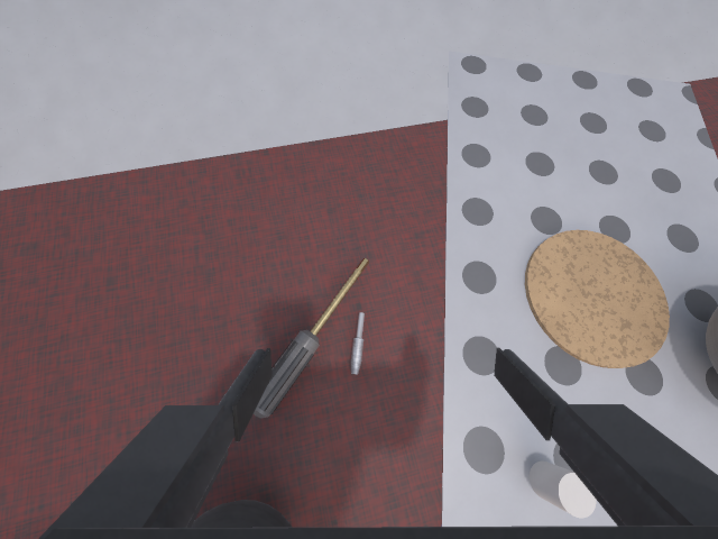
If I'm looking through this camera, how far away is the plug at 357,346 (centimetres)? No need to be exact.
20

If I'm looking through this camera, how far away is the screwdriver at 300,354 (centimetres)? No need to be exact.
19

If I'm looking through this camera, how far away is the spot at pixel 367,16 (centimetres)? No need to be exact.
127

If I'm looking through this camera, how far away is the coaster at 597,299 (centimetres)? No need to be exact.
23

If I'm looking through this camera, how far away is the spot at pixel 104,310 (centimetres)? No need to be exact.
21

